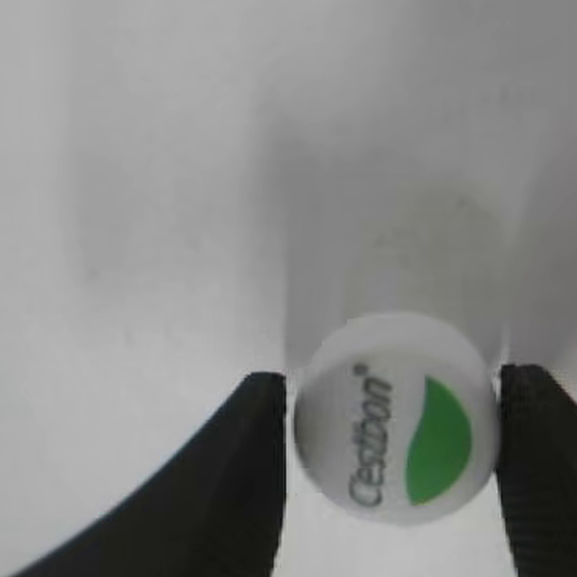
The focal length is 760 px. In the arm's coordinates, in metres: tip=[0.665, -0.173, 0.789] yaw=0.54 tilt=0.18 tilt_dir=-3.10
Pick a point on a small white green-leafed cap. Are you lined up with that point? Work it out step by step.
Small white green-leafed cap: pixel (394, 439)
Spot straight below the gripper: (392, 425)
Gap right in the image ≈ 0.002 m
Gap up in the image ≈ 0.005 m
Image right, in the arm's axes = (cos(yaw), sin(yaw)) = (cos(0.54), sin(0.54)) = (0.858, 0.514)
Image up, in the arm's axes = (-sin(yaw), cos(yaw)) = (-0.514, 0.858)
Move = gap right · image right + gap up · image up = 0.002 · (0.858, 0.514) + 0.005 · (-0.514, 0.858) = (-0.001, 0.005) m
Target = tip + move = (0.665, -0.173) + (-0.001, 0.005) = (0.664, -0.168) m
Length of the move = √((-0.001)² + 0.005²) = 0.005 m
Lined up (within 0.02 m)? 0.005 < 0.02, so yes
